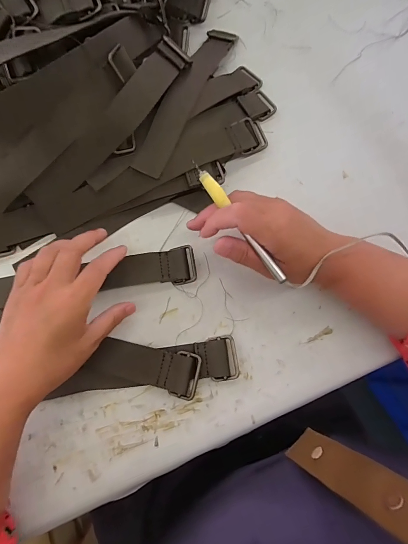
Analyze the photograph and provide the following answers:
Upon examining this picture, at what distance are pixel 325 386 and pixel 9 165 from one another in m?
0.401

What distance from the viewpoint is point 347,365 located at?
0.329 metres

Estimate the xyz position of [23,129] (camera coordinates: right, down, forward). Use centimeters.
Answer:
(-18.0, -14.2, 30.5)

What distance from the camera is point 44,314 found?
256mm

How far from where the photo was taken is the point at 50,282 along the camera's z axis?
0.268 metres

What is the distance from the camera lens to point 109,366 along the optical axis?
31.5 cm

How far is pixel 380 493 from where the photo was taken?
195 millimetres

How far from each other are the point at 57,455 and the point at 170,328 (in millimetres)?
159

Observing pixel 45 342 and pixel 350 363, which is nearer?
pixel 45 342

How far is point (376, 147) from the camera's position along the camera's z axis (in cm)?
38.4

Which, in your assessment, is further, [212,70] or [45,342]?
[212,70]

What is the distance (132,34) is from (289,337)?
36.3 centimetres

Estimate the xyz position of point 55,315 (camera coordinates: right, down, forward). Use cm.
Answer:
(-12.4, 3.6, 25.7)

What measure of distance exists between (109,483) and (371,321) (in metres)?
0.299

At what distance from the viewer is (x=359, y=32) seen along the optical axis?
432 mm

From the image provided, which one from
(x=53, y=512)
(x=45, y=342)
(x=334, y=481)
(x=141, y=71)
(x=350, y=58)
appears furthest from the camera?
(x=350, y=58)

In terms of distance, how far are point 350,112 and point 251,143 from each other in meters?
0.134

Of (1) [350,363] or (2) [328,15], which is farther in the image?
(2) [328,15]

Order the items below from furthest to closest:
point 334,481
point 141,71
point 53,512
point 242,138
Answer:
1. point 242,138
2. point 141,71
3. point 53,512
4. point 334,481

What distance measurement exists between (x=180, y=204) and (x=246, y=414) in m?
0.237

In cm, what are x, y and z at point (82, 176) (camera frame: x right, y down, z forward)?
(-13.5, -10.5, 34.2)

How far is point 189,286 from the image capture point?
1.143 ft

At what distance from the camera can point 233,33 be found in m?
0.442
